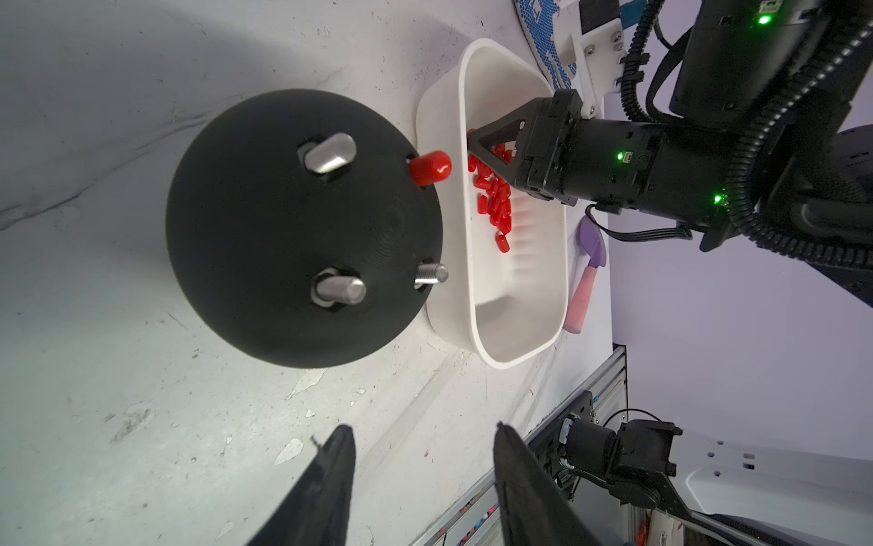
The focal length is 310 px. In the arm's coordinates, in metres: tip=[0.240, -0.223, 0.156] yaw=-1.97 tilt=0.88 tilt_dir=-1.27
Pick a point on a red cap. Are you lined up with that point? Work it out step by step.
Red cap: pixel (428, 167)
Spot straight below the gripper: (281, 363)
Gap right in the picture ≈ 0.012 m
Gap up in the picture ≈ 0.089 m
Picture right, in the arm's axes = (cos(yaw), sin(yaw)) = (cos(-1.97), sin(-1.97)) = (-0.389, -0.921)
Picture up, in the arm's axes = (-sin(yaw), cos(yaw)) = (0.921, -0.389)
Move = gap right × picture right + gap up × picture up = 0.012 × (-0.389, -0.921) + 0.089 × (0.921, -0.389) = (0.077, -0.046) m
Target = tip + move = (0.240, -0.223) + (0.077, -0.046) = (0.317, -0.269) m
Length of the move = √(0.077² + (-0.046)²) = 0.090 m
Lined up (within 0.02 m)? 0.090 ≥ 0.02, so no
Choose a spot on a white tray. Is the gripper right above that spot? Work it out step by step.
White tray: pixel (498, 308)
Spot straight below the gripper: (281, 363)
Gap right in the picture ≈ 0.230 m
Gap up in the picture ≈ 0.023 m
Picture right, in the arm's axes = (cos(yaw), sin(yaw)) = (cos(-1.97), sin(-1.97)) = (-0.389, -0.921)
Picture up, in the arm's axes = (-sin(yaw), cos(yaw)) = (0.921, -0.389)
Move = gap right × picture right + gap up × picture up = 0.230 × (-0.389, -0.921) + 0.023 × (0.921, -0.389) = (-0.068, -0.221) m
Target = tip + move = (0.240, -0.223) + (-0.068, -0.221) = (0.172, -0.444) m
Length of the move = √((-0.068)² + (-0.221)²) = 0.231 m
Lined up (within 0.02 m)? 0.231 ≥ 0.02, so no
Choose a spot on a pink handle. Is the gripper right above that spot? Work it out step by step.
Pink handle: pixel (577, 310)
Spot straight below the gripper: (281, 363)
Gap right in the picture ≈ 0.415 m
Gap up in the picture ≈ 0.012 m
Picture right, in the arm's axes = (cos(yaw), sin(yaw)) = (cos(-1.97), sin(-1.97)) = (-0.389, -0.921)
Picture up, in the arm's axes = (-sin(yaw), cos(yaw)) = (0.921, -0.389)
Move = gap right × picture right + gap up × picture up = 0.415 × (-0.389, -0.921) + 0.012 × (0.921, -0.389) = (-0.150, -0.387) m
Target = tip + move = (0.240, -0.223) + (-0.150, -0.387) = (0.090, -0.610) m
Length of the move = √((-0.150)² + (-0.387)²) = 0.415 m
Lined up (within 0.02 m)? 0.415 ≥ 0.02, so no
